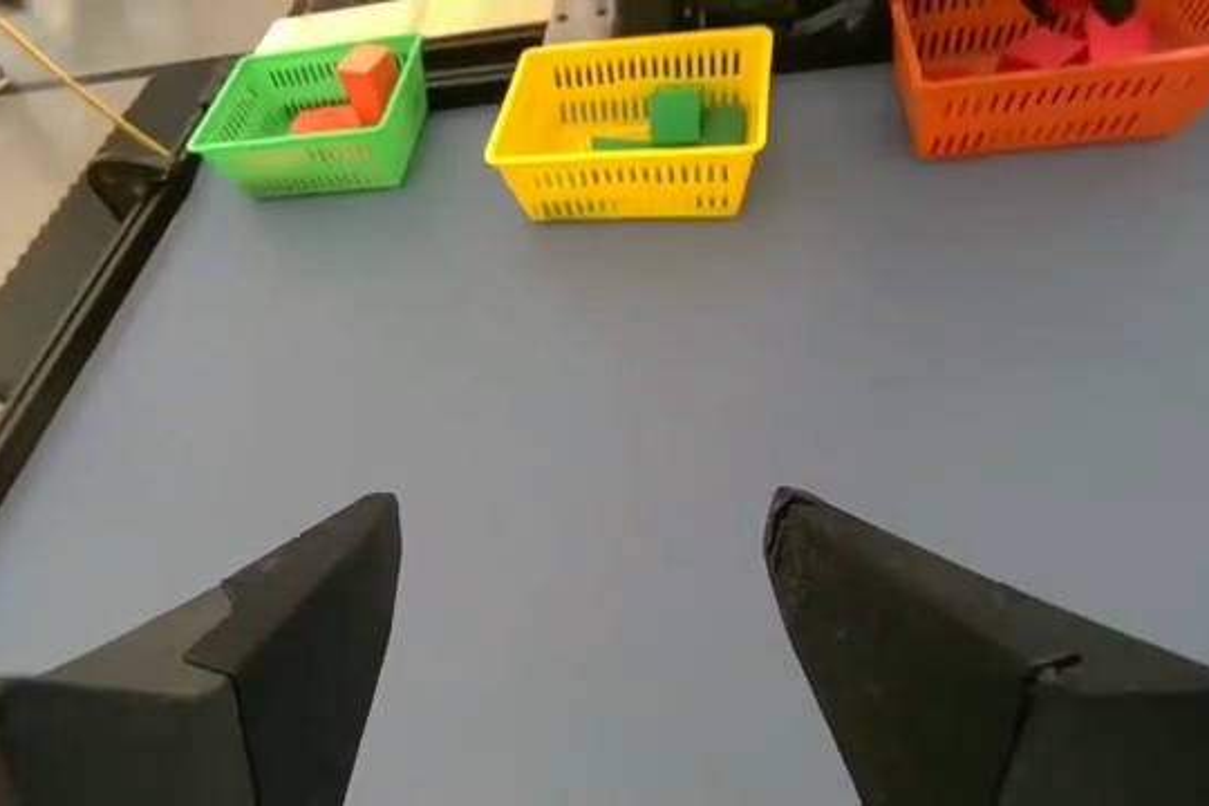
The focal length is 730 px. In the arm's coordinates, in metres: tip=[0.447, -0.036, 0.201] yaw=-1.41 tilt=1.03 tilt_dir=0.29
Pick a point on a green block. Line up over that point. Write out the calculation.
Green block: at (677, 126)
Spot straight below the gripper: (666, 796)
Gap right in the image: about 0.053 m
Gap up in the image: about 0.358 m
Image right, in the arm's axes = (cos(yaw), sin(yaw)) = (cos(-1.41), sin(-1.41)) = (0.160, -0.987)
Image up, in the arm's axes = (-sin(yaw), cos(yaw)) = (0.987, 0.160)
Move = gap right * image right + gap up * image up = 0.053 * (0.160, -0.987) + 0.358 * (0.987, 0.160) = (0.362, 0.005) m
New position = tip + move = (0.447, -0.036) + (0.362, 0.005) = (0.809, -0.031) m
Distance to move = sqrt(0.362^2 + 0.005^2) = 0.362 m
Lined up to begin with (within 0.02 m)? 0.362 >= 0.02, so no
